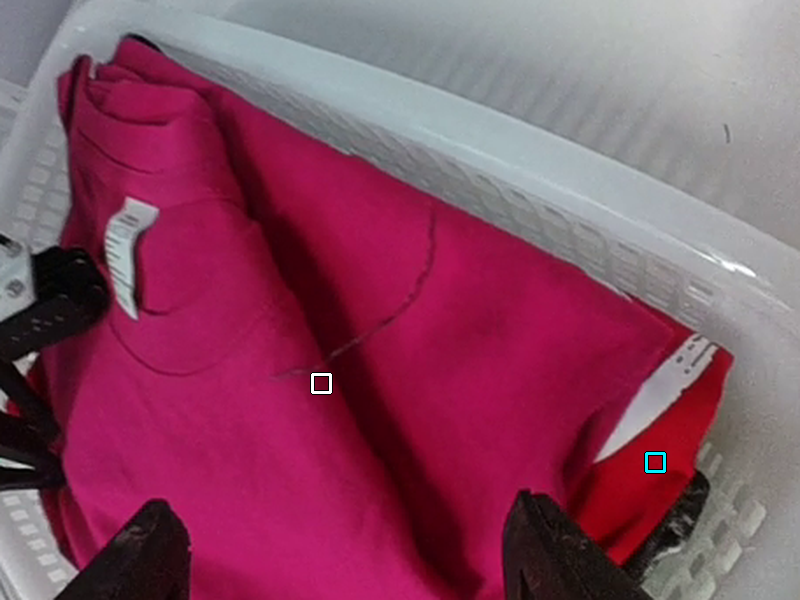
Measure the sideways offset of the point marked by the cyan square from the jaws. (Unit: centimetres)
right 7.6 centimetres

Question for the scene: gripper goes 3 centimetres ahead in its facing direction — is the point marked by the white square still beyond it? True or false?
true

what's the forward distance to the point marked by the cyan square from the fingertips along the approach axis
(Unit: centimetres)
2.7 centimetres

